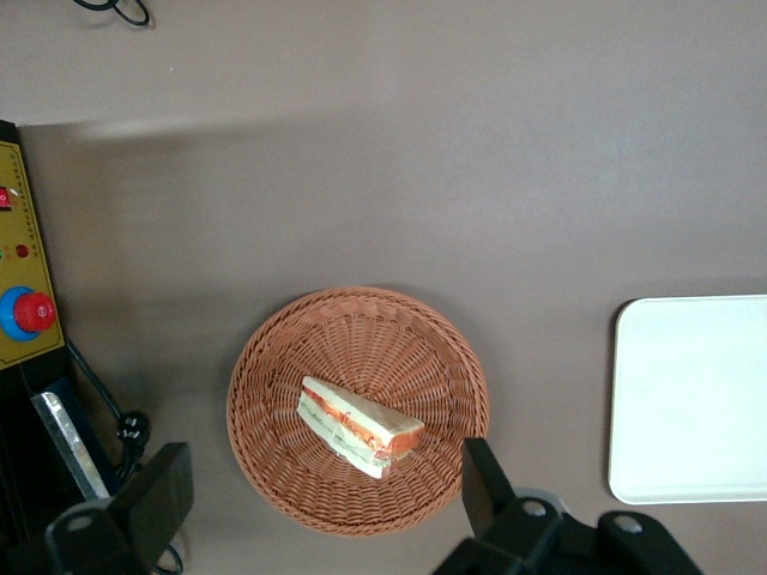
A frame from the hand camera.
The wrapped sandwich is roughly 2.6 inches across.
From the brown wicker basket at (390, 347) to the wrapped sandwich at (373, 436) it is 4.6 inches.
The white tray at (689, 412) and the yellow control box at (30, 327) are 30.2 inches apart.
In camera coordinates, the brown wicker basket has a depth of 21.8 inches.
